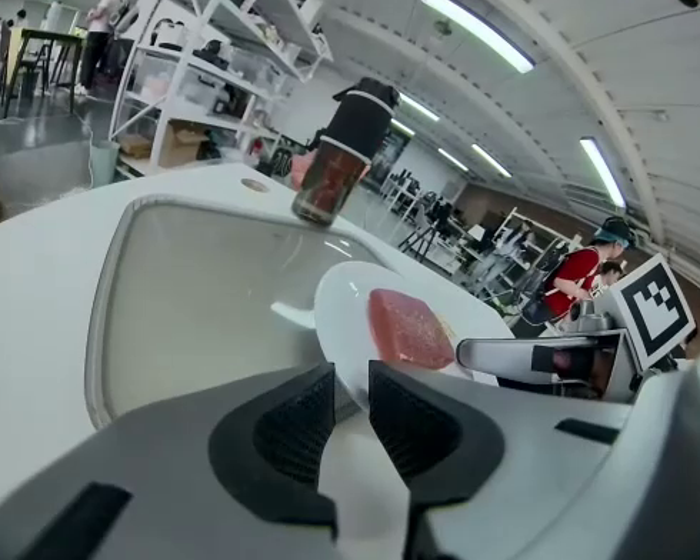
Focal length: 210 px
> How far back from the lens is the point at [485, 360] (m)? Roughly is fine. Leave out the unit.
0.16
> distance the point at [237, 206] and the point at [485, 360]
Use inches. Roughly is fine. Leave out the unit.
13
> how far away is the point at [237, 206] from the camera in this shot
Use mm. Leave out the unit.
276
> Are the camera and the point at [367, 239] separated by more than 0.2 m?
Yep.
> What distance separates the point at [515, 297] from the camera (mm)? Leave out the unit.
1215
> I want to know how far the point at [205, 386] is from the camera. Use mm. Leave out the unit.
107
